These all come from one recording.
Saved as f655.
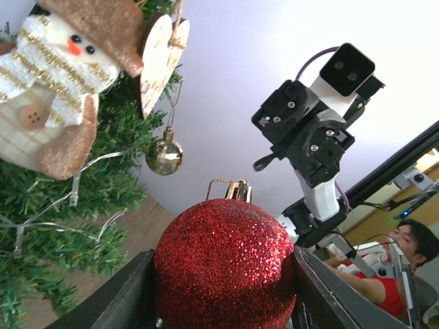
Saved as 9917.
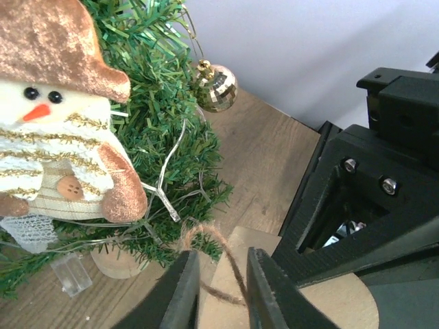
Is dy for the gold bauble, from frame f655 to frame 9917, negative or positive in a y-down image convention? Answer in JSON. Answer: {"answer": "negative"}
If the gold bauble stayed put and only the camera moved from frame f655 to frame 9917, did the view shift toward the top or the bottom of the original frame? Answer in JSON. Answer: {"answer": "the bottom"}
